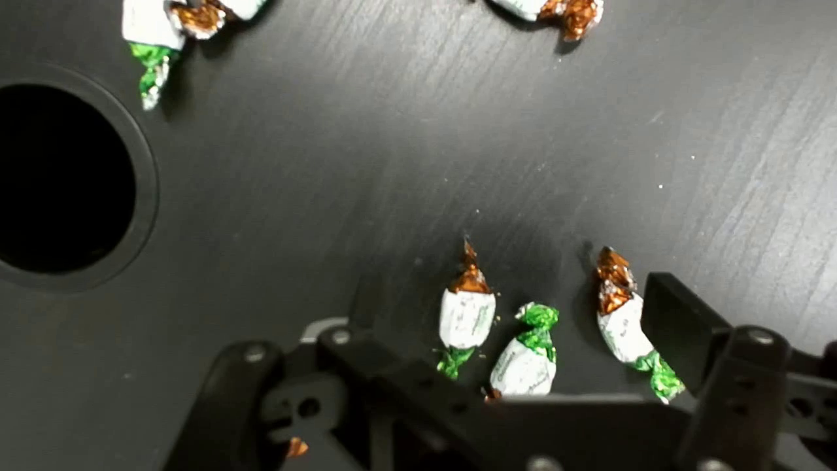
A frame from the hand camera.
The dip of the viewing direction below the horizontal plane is 81°.
